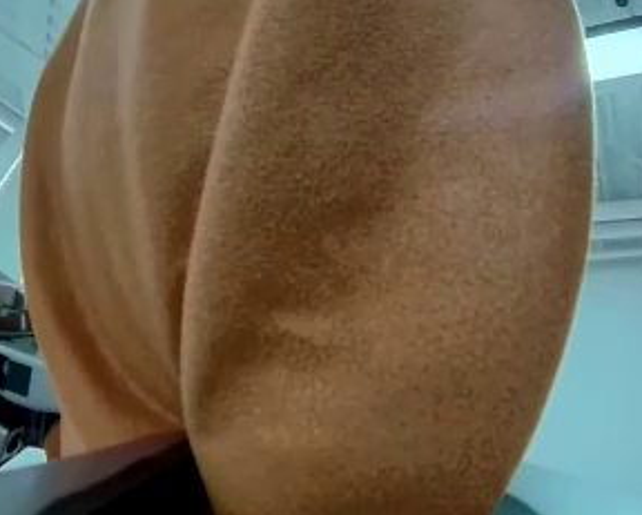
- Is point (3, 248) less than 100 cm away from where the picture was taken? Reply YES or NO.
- NO
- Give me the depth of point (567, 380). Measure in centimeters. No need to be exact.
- 157 cm
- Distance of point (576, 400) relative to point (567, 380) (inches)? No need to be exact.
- 5 in
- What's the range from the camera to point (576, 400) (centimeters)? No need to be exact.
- 148 cm
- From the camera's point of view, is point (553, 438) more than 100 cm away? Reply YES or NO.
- YES
